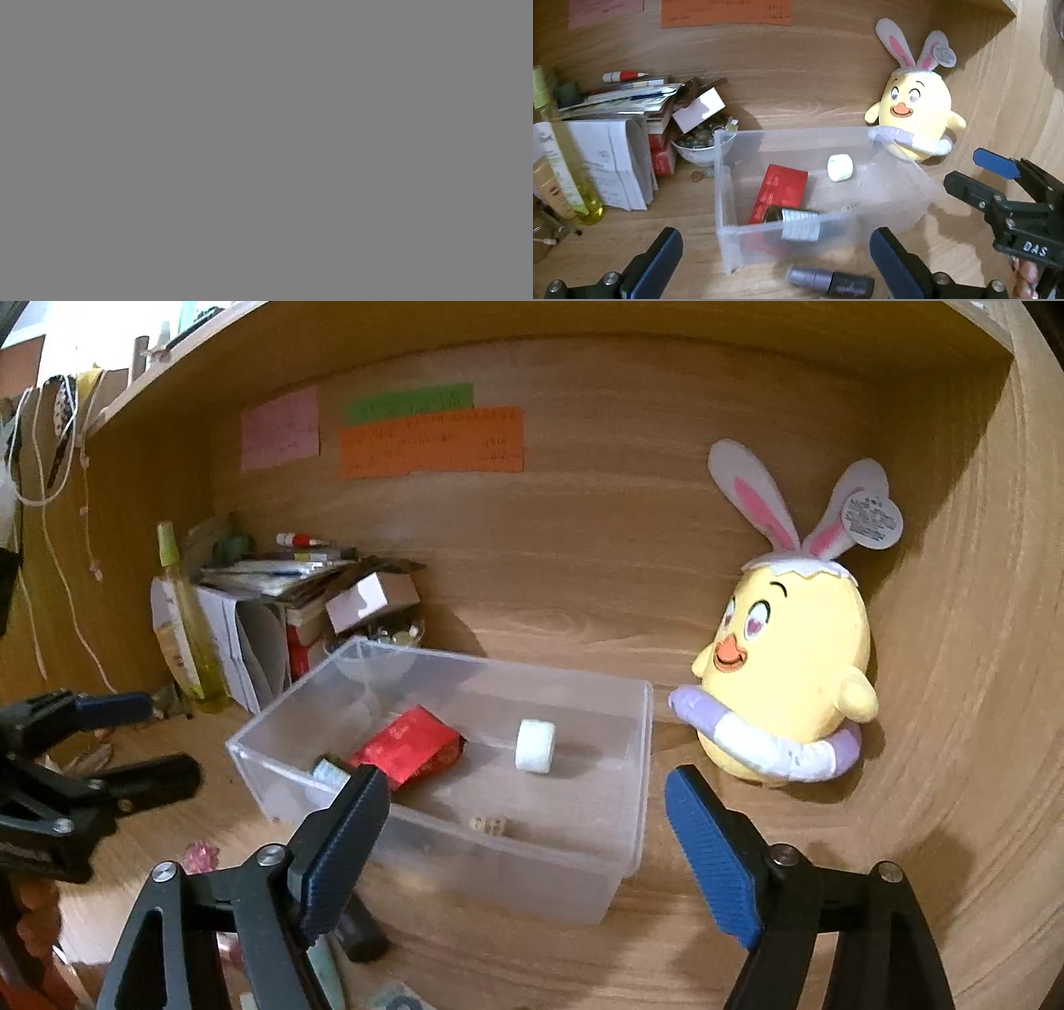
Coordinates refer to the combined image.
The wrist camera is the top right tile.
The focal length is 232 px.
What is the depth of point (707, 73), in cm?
34.9
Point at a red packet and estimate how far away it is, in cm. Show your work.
Location: (779, 190)
Endpoints: (758, 191), (800, 205)
Size in the image = √((800 - 758)² + (205 - 191)²) = 44 px
Actual size ≈ 5.6 cm
Distance = focal length · actual size / size in the image = 232 · 5.6 / 44 = 29.5 cm
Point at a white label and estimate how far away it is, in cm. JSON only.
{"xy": [795, 222], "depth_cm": 19.3}
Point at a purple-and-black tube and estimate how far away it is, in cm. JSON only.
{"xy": [830, 282], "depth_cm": 19.9}
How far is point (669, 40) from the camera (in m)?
0.299
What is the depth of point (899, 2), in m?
0.329
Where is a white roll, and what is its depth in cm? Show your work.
Location: (840, 168)
Endpoints: (838, 154), (842, 181)
Size in the image = √((842 - 838)² + (181 - 154)²) = 27 px
Actual size ≈ 4.1 cm
Distance = focal length · actual size / size in the image = 232 · 4.1 / 27 = 35.2 cm
